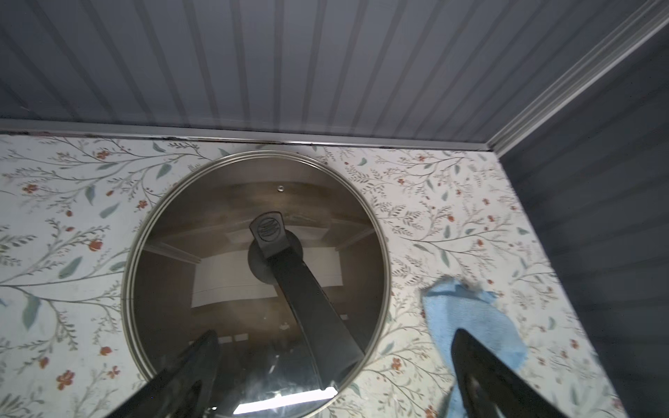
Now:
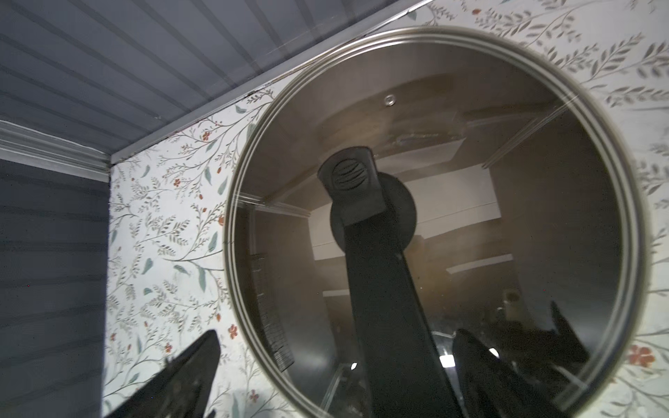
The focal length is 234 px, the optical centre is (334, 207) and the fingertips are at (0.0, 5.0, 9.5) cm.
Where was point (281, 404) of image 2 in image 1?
out of view
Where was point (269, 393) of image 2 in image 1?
out of view
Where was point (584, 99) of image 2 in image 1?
[381, 227]
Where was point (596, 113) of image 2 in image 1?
[385, 235]
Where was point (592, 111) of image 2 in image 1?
[383, 234]
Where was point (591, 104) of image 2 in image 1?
[384, 230]
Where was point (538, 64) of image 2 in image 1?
[366, 204]
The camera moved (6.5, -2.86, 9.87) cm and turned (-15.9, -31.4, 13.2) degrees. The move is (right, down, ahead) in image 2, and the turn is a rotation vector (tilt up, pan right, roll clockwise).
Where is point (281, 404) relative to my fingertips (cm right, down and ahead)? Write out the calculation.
Same point in image 1: out of view, so can't triangulate
Depth by eye ≈ 28.4 cm
Right of the camera ≈ -6.5 cm
Down from the camera ≈ 22.4 cm
From the fingertips = (right, down, depth) - fingertips = (-6.5, 22.4, 28.4) - (0.0, 5.0, 9.5) = (-6.5, 17.4, 18.9) cm
Between the fingers? no
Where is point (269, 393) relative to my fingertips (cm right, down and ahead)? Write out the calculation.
Same point in image 1: out of view, so can't triangulate
Depth by eye ≈ 29.1 cm
Right of the camera ≈ -8.1 cm
Down from the camera ≈ 21.6 cm
From the fingertips = (right, down, depth) - fingertips = (-8.1, 21.6, 29.1) - (0.0, 5.0, 9.5) = (-8.1, 16.6, 19.6) cm
Between the fingers? no
